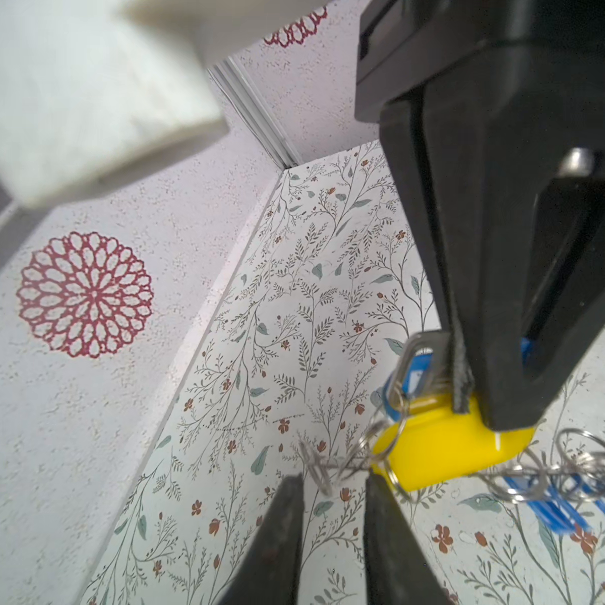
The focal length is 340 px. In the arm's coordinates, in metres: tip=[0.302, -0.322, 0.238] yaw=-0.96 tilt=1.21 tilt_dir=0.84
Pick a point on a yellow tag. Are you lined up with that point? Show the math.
Yellow tag: pixel (448, 450)
Where the gripper would land if lowered vertically: (489, 552)
Error right in the image: about 0.034 m (measured parallel to the ground, though from here the point appears left of the landing spot)
Error up in the image: about 0.008 m
Image right, in the arm's axes = (cos(yaw), sin(yaw)) = (cos(-0.96), sin(-0.96)) = (0.574, -0.819)
Image up, in the arm's axes = (-sin(yaw), cos(yaw)) = (0.819, 0.574)
Move = error right * image right + error up * image up = 0.034 * (0.574, -0.819) + 0.008 * (0.819, 0.574) = (0.026, -0.023) m
Goal = tip + move = (0.302, -0.322) + (0.026, -0.023) = (0.328, -0.345) m
Distance to move = sqrt(0.026^2 + (-0.023)^2) = 0.035 m
Lined up (within 0.02 m)? 0.035 >= 0.02, so no
